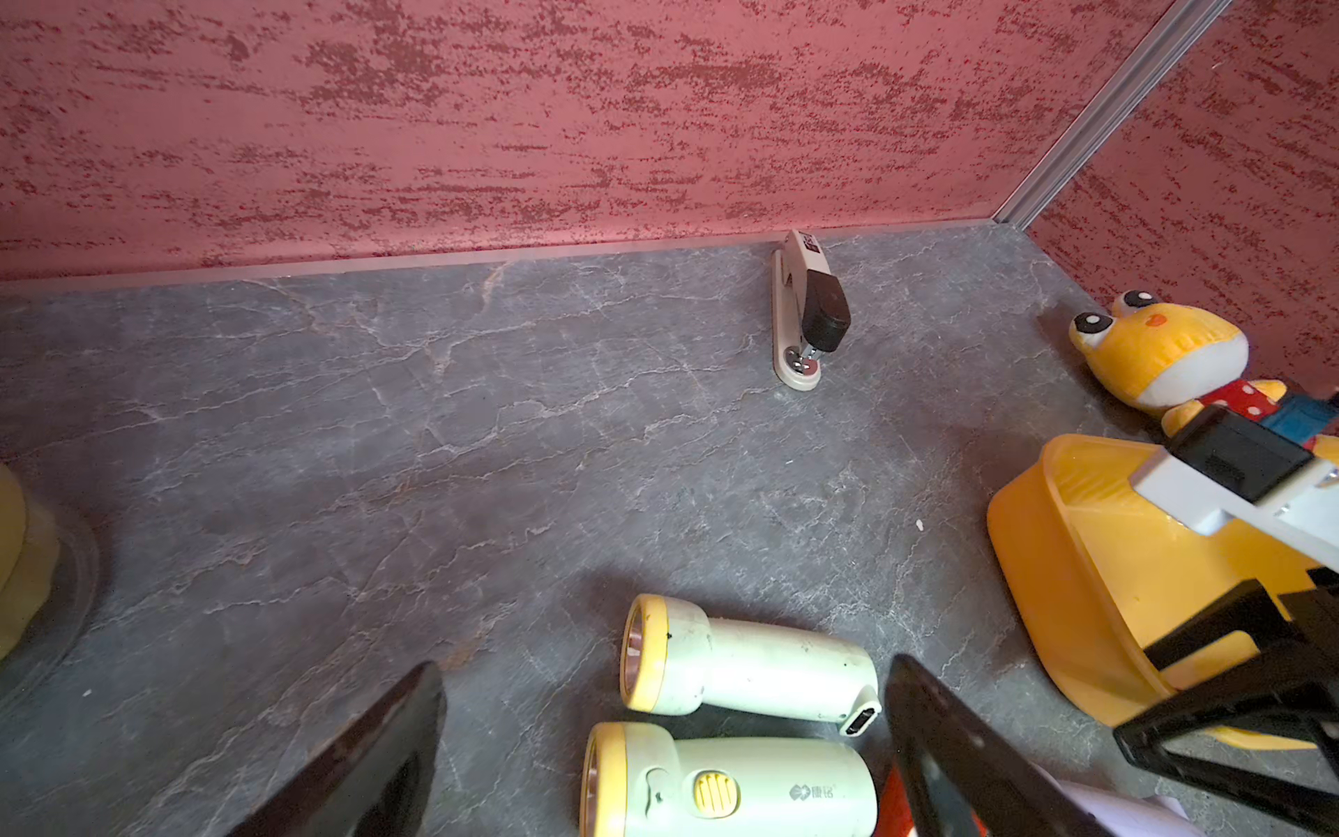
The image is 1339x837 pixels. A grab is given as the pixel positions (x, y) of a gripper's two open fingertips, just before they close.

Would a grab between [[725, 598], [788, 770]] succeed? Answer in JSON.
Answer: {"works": true}

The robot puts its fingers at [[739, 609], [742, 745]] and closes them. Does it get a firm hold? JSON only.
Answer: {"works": true}

